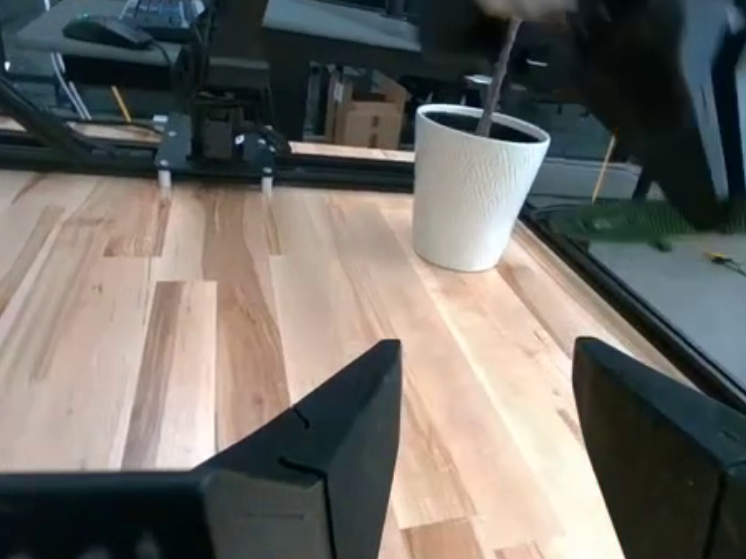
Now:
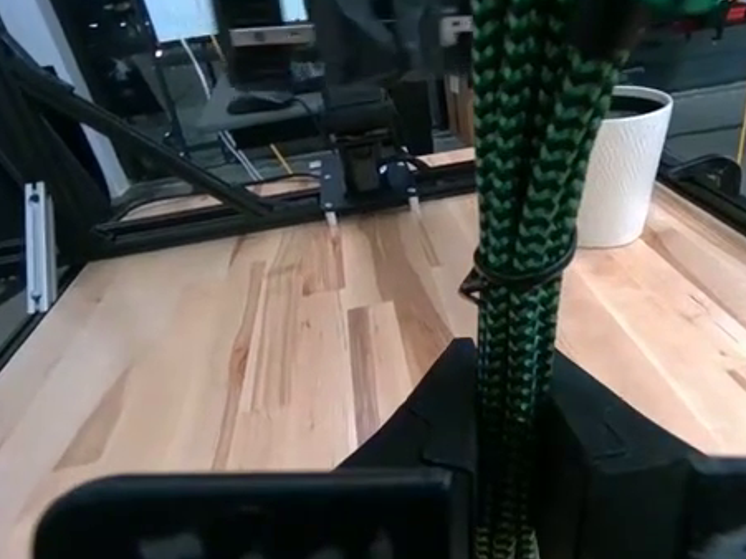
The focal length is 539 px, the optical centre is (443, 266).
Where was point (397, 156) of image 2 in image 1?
[260, 129]
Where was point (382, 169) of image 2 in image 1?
[239, 139]
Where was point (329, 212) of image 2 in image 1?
[164, 171]
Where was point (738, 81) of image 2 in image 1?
[594, 161]
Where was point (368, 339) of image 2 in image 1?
[174, 319]
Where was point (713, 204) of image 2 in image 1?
[568, 251]
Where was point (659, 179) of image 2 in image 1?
[520, 217]
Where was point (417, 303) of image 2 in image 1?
[246, 289]
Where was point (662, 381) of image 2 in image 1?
[494, 412]
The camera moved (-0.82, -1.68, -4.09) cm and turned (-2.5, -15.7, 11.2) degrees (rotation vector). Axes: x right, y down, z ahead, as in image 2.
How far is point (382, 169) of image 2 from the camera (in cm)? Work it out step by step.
Same point in image 1: (239, 139)
Lens distortion: small
With the camera's turn undone = (239, 139) rotated by (2.5, 15.7, -11.2) degrees = (372, 149)
Parallax in y = 149 - 169 = -20 px
Pixels from centre = 149 - 266 = -117 px
Depth = (focal length * move down - pixels from centre * move ahead) / parallax = (539 * (-1.68) - (-117) * (-4.09)) / (-20) = (-905.52 - 478.53) / (-20) = -1384.05 / (-20) = 69.2 cm
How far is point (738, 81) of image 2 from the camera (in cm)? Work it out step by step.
Same point in image 1: (594, 161)
Lens distortion: small
With the camera's turn undone = (594, 161) rotated by (2.5, 15.7, -11.2) degrees = (743, 75)
Parallax in y = 75 - 81 = -6 px, too small to triangulate
Depth by eye ~ 369.2 cm
